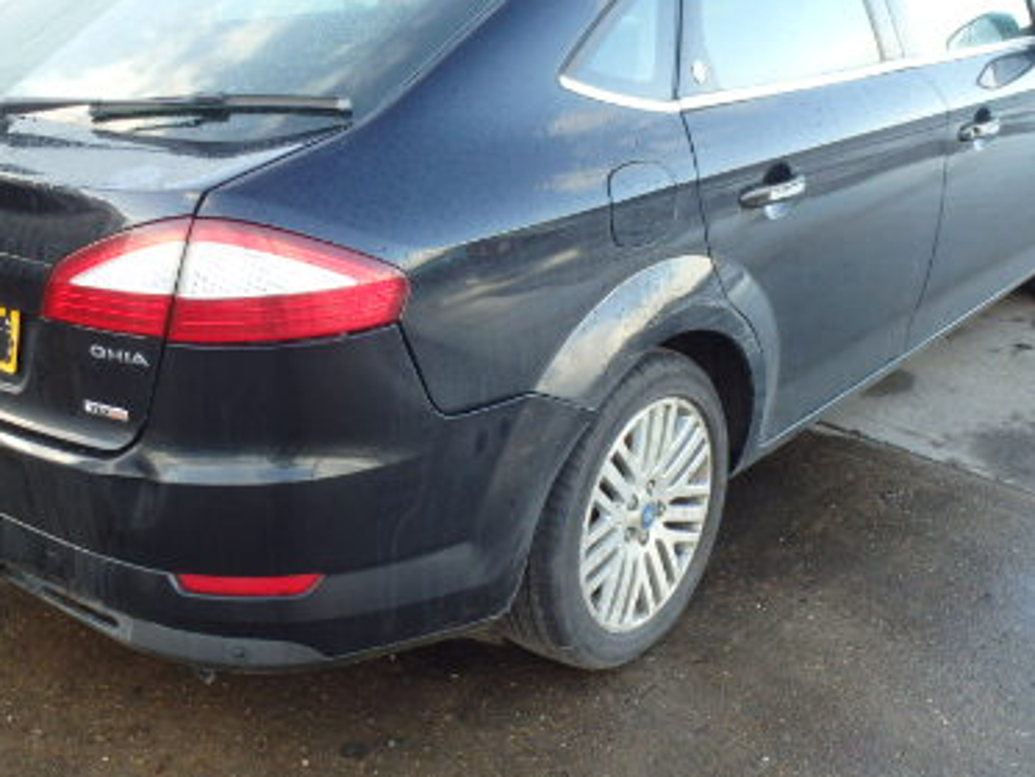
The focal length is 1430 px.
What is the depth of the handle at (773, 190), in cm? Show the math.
Edges: (740, 203), (806, 185)
Actual size ≈ 12.8 cm
Size in the image = sqrt((806 - 740)^2 + (203 - 185)^2) = 68 px
Depth = focal length * actual size / size in the image = 1430 * 12.8 / 68 = 269.2 cm
